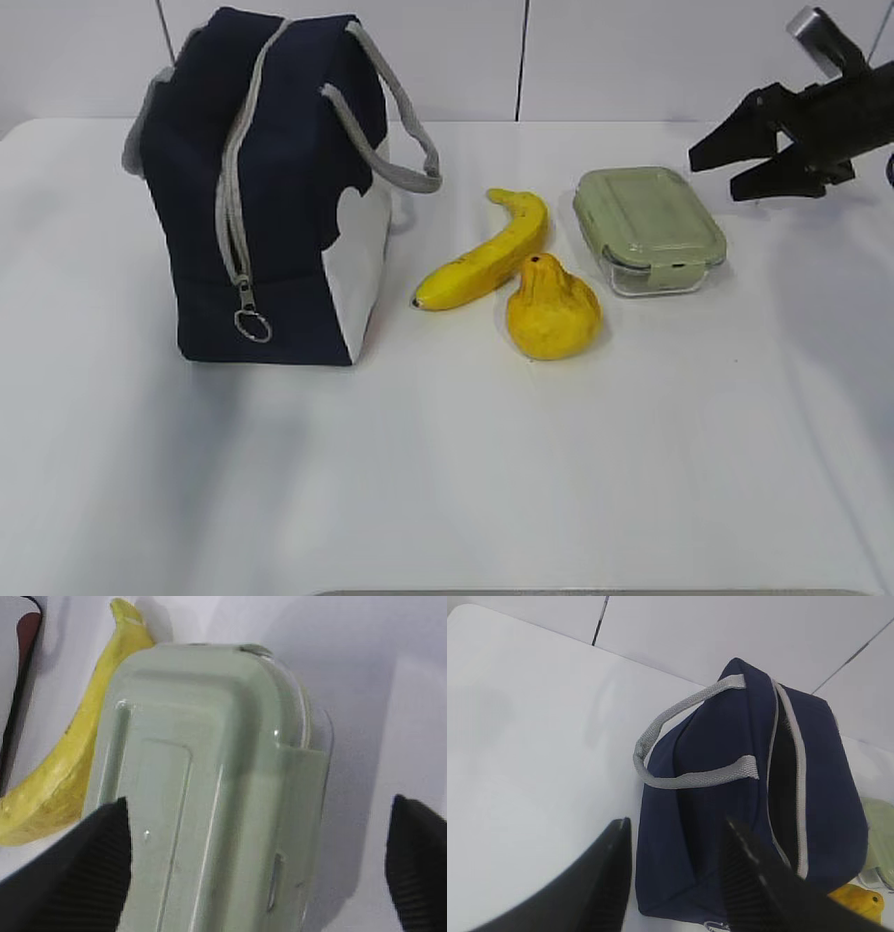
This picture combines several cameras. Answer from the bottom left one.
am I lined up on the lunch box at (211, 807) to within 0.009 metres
no
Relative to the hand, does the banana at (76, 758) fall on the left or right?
left
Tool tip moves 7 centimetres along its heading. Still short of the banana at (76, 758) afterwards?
yes
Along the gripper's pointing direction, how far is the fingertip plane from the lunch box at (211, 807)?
3.0 centimetres
